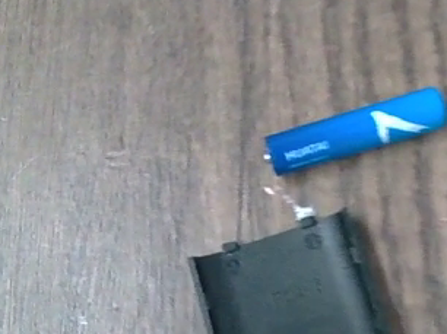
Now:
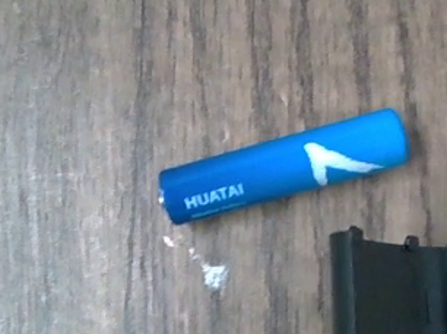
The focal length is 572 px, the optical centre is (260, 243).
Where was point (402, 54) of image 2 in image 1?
[437, 52]
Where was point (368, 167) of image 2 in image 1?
[419, 127]
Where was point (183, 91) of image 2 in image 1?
[276, 84]
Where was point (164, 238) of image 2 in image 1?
[265, 188]
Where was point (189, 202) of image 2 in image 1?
[288, 155]
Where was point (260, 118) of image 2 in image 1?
[334, 101]
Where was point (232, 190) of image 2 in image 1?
[321, 145]
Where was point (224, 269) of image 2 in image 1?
[311, 209]
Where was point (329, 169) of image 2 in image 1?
[390, 130]
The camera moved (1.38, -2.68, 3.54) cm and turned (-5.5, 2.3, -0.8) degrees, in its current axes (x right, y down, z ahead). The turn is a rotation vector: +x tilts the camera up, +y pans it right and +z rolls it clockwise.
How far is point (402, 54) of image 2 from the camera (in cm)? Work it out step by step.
In image 1: (437, 52)
Lens distortion: small
With the camera's turn undone = (437, 52) rotated by (5.5, -2.3, 0.8) degrees = (421, -6)
Shift in y = -6 - 54 = -60 px
Pixels from centre = -6 - 243 = -249 px
Depth = (focal length * move down - pixels from centre * move ahead) / shift = (572 * (-2.68) - (-249) * 3.54) / (-60) = (-1532.96 - (-881.46)) / (-60) = -651.5 / (-60) = 10.9 cm
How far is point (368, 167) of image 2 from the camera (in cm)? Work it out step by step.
In image 1: (419, 127)
Lens distortion: small
With the camera's turn undone = (419, 127) rotated by (5.5, -2.3, 0.8) degrees = (400, 72)
Shift in y = 72 - 167 = -95 px
Pixels from centre = 72 - 243 = -171 px
Depth = (focal length * move down - pixels from centre * move ahead) / shift = (572 * (-2.68) - (-171) * 3.54) / (-95) = (-1532.96 - (-605.34)) / (-95) = -927.62 / (-95) = 9.8 cm
